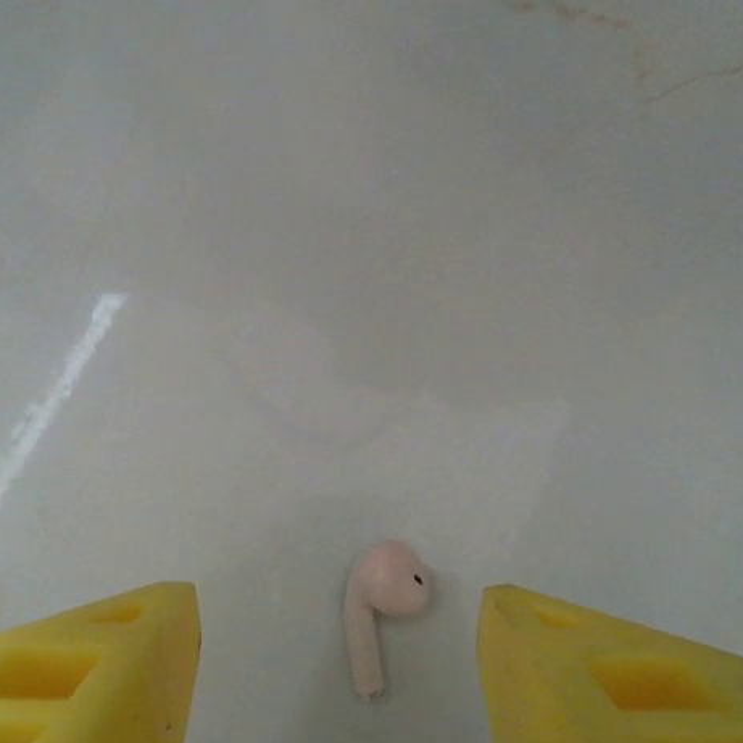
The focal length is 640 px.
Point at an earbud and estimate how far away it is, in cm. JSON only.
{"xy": [389, 584], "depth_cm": 13.8}
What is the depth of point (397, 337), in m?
0.156
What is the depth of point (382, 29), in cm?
17.7
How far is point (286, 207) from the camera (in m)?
0.164
